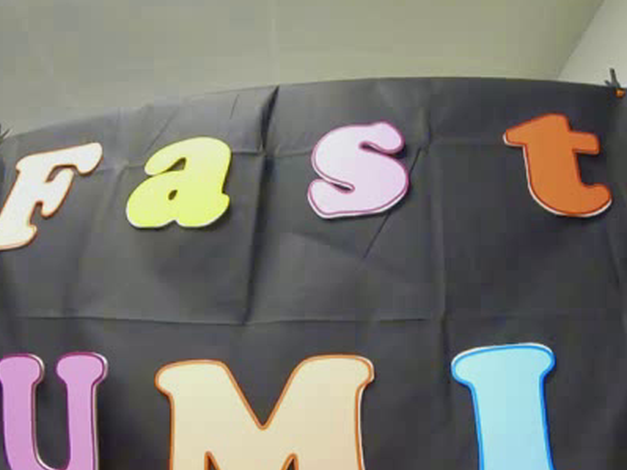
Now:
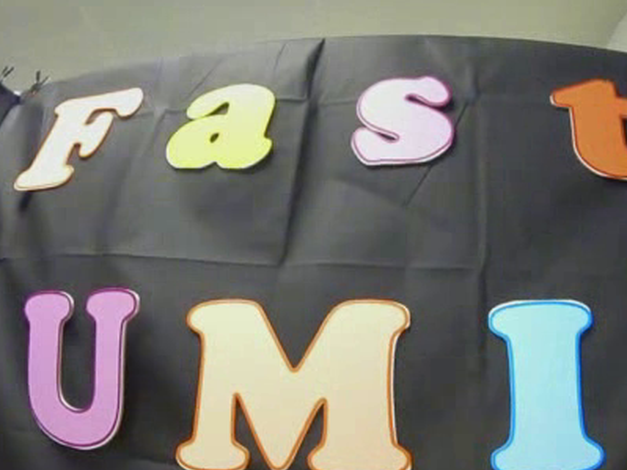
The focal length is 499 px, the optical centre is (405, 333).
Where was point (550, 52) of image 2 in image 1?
[502, 89]
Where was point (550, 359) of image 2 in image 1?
[515, 403]
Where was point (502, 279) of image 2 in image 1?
[463, 325]
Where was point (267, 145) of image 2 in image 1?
[225, 201]
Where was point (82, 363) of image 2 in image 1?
[56, 426]
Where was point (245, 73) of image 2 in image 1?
[202, 124]
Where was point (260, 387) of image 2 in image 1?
[230, 445]
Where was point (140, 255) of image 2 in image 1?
[106, 317]
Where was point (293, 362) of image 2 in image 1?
[261, 419]
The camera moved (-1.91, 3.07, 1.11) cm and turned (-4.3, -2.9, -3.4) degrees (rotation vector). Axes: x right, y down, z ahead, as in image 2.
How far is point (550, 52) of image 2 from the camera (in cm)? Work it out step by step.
Same point in image 1: (502, 89)
Lens distortion: too large to triangulate
Estimated depth ~ 88.2 cm
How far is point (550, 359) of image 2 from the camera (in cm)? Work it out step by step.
Same point in image 1: (515, 403)
Lens distortion: too large to triangulate
Estimated depth ~ 73.7 cm
